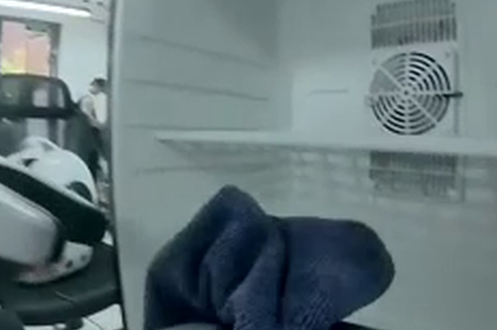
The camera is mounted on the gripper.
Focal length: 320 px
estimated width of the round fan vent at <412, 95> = 8 cm
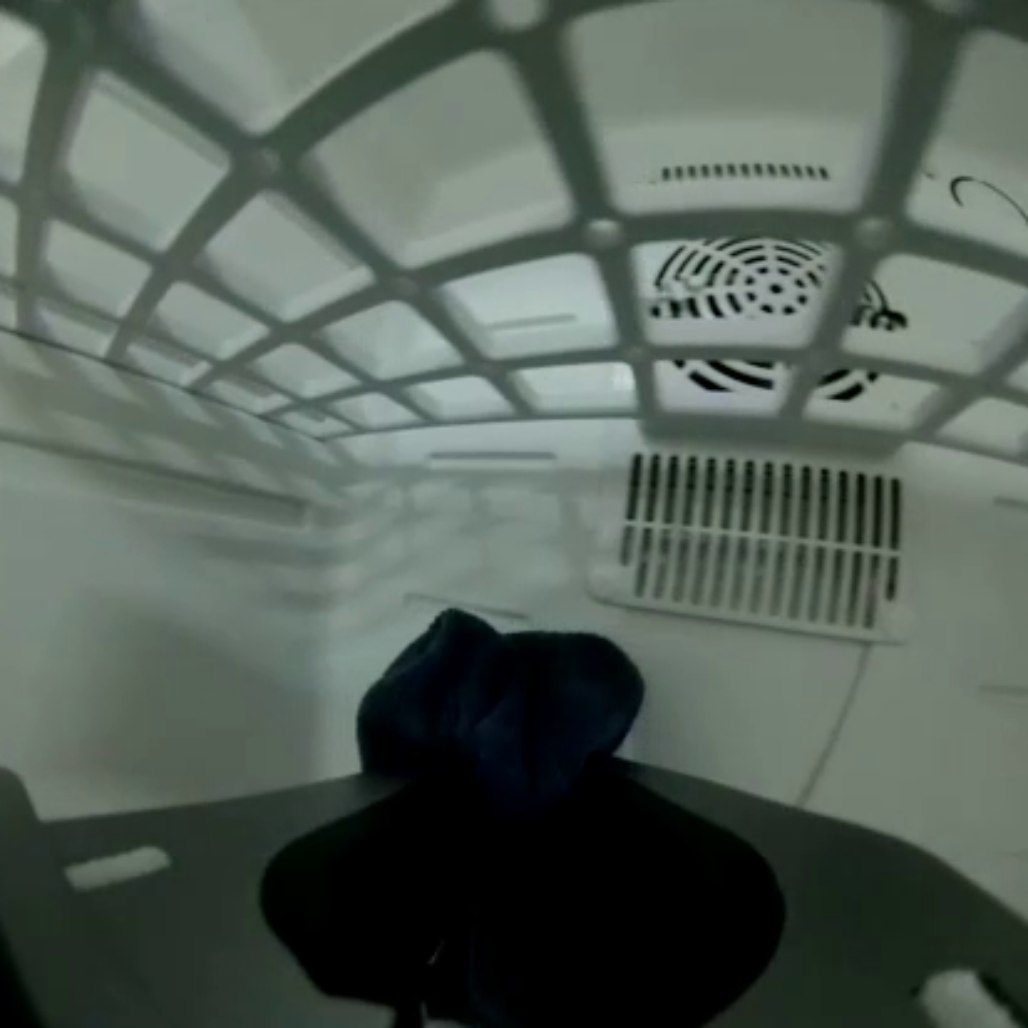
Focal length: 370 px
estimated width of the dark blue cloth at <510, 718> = 4 cm
